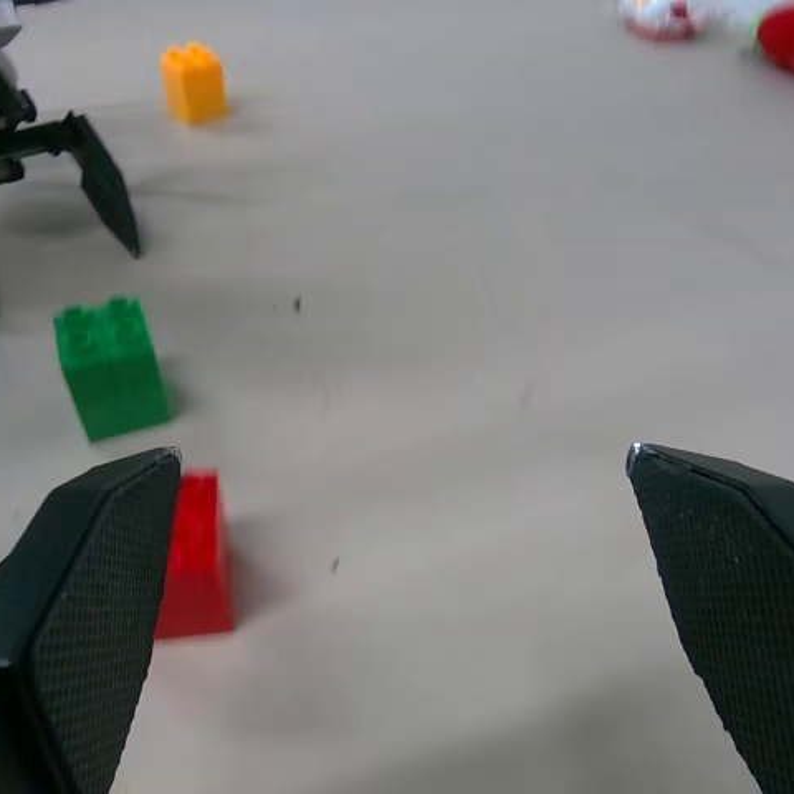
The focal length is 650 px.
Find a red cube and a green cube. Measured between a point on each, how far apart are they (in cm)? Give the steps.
Red cube: at (196, 604), depth ≈ 17.1 cm
Green cube: at (108, 359), depth ≈ 21.6 cm
Offset across the image ≈ 7.8 cm
Depth offset = 21.6 − 17.1 = 4.5 cm
Total distance = √(offset across the image² + depth offset²) = √(7.8² + 4.5²) = 9.0 cm
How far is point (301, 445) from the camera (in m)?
0.23
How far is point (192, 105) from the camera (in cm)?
42.8
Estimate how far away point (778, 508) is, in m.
0.07
